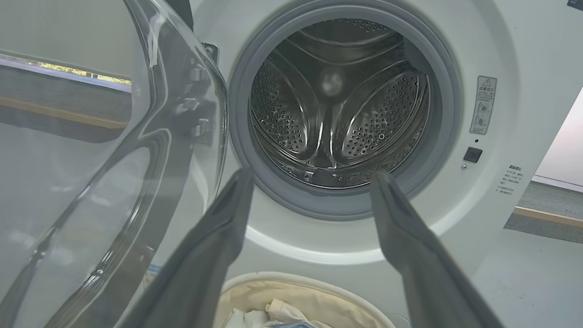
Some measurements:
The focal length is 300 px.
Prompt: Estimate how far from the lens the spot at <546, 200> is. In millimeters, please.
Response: 1223 mm

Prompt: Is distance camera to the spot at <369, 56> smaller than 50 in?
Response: yes

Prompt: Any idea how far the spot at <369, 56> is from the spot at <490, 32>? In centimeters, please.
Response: 34.5 cm

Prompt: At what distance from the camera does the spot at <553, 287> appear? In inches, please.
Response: 35.5 in

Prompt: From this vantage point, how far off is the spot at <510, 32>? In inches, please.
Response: 13.0 in

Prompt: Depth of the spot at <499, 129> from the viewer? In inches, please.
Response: 15.5 in

